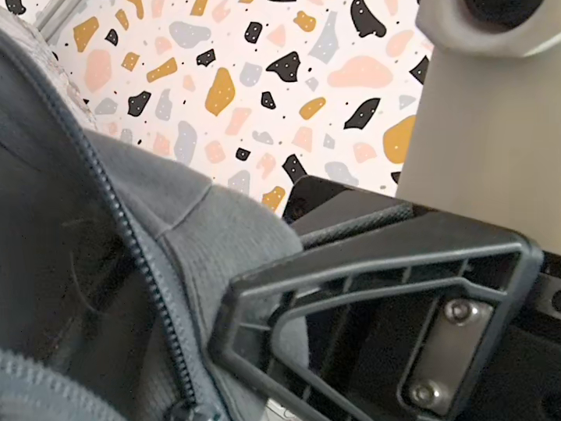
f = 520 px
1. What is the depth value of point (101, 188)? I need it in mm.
103 mm or so.
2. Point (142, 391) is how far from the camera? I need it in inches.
Looks like 4.0 in.
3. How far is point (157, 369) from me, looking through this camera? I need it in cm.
Roughly 10.2 cm from the viewpoint.
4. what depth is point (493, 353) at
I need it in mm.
Roughly 157 mm from the viewpoint.
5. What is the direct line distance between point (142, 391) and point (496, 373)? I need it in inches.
I get 3.8 in.
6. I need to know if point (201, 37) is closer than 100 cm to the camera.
yes
